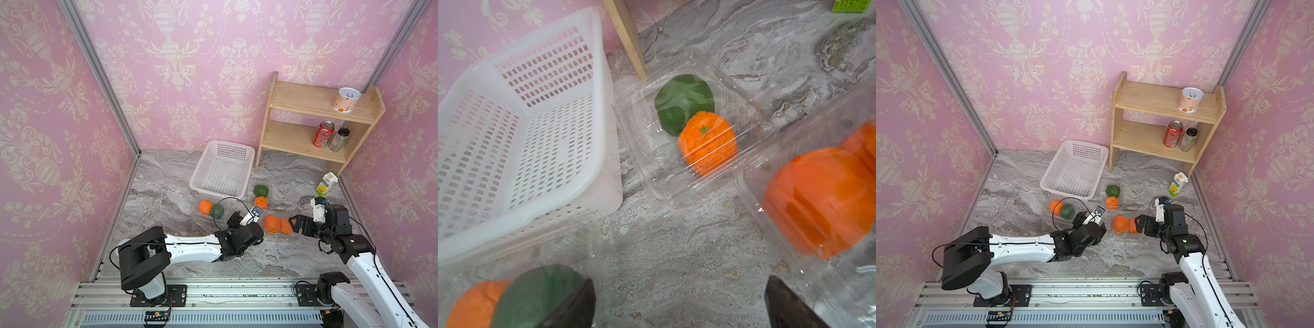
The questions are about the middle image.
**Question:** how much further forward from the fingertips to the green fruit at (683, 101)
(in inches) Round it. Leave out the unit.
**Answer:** 7

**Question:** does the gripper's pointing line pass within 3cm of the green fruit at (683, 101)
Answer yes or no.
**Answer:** No.

